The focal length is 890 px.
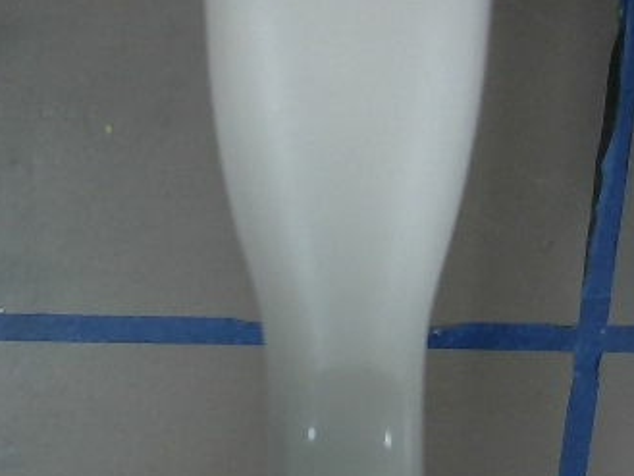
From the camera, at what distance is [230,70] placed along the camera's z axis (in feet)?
0.422

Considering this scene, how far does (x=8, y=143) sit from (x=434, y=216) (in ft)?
0.626

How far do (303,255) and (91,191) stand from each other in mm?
174

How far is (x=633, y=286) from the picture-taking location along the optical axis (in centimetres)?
30.3

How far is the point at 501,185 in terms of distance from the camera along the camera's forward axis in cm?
29.2

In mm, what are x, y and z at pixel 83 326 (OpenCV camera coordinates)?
(-79, 30, 300)

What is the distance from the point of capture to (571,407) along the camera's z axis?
12.40 inches

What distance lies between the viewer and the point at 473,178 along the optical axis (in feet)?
0.952

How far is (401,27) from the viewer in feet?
0.412

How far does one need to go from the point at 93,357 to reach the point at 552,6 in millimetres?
188

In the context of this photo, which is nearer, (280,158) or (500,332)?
(280,158)

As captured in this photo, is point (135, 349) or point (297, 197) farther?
point (135, 349)

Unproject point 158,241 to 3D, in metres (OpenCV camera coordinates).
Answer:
(-0.052, 0.001, 0.293)

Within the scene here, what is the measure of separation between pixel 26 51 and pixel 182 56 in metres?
0.049

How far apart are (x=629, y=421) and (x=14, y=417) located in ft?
0.710

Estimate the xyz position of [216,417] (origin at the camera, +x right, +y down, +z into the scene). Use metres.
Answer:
(-0.035, 0.063, 0.312)

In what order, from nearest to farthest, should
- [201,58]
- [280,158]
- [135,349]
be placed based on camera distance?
[280,158] < [201,58] < [135,349]

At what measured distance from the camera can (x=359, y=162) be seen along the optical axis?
0.421 ft

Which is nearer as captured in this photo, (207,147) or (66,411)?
(207,147)

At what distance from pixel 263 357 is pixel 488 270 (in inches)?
3.22

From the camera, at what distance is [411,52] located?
0.415 ft

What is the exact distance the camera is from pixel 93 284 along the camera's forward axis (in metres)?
0.297

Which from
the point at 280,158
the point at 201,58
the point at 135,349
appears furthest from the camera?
the point at 135,349
